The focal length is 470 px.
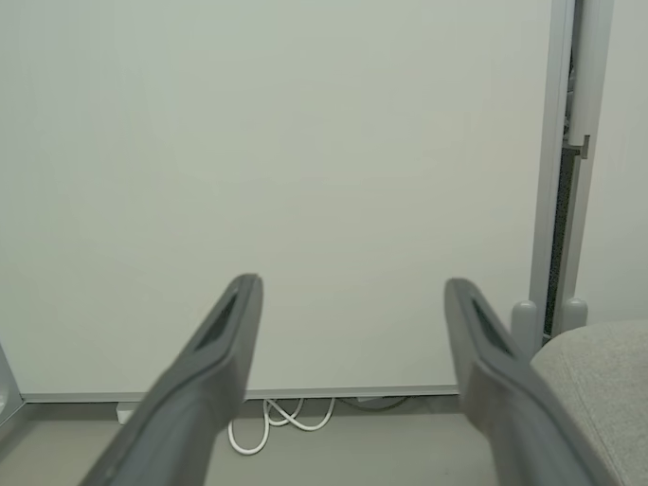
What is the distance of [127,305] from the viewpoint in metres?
0.817

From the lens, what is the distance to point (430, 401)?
2.913 ft

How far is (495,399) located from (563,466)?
1.7 centimetres

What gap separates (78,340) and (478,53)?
2.671 ft

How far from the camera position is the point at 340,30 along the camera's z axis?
0.634m

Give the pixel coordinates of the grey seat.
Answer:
[636,421]

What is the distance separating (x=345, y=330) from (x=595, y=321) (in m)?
0.422

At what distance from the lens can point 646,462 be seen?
0.951 ft

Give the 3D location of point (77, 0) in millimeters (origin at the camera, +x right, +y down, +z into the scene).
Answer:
(-335, -329, 660)

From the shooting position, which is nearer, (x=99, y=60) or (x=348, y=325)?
(x=99, y=60)

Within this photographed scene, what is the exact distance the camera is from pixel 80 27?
26.46 inches

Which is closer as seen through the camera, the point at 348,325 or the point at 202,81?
the point at 202,81

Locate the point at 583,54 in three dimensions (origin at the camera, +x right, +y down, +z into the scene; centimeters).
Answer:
(34.9, -25.6, 61.1)

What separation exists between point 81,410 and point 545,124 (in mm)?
1019

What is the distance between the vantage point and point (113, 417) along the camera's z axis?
3.094 feet

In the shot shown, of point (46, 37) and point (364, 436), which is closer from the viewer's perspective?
point (46, 37)

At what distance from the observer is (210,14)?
64.6cm

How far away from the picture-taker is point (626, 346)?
41.0 cm
